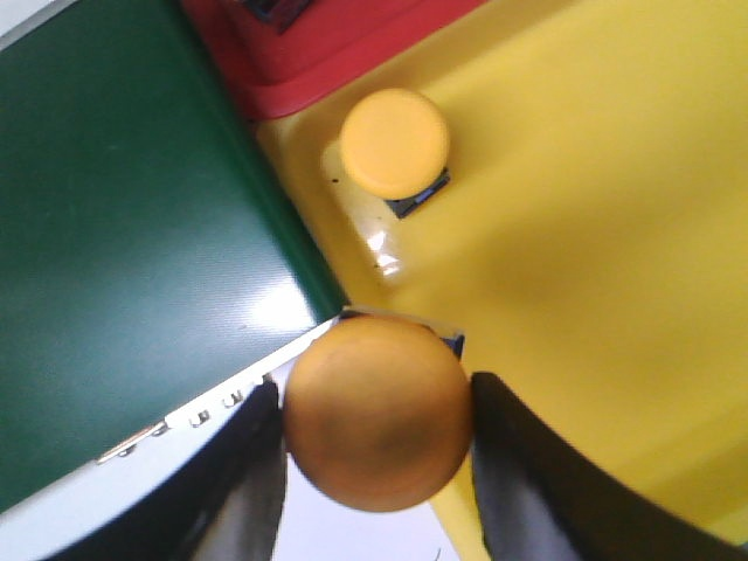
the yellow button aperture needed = 3.8 cm
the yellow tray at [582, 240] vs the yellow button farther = The yellow tray
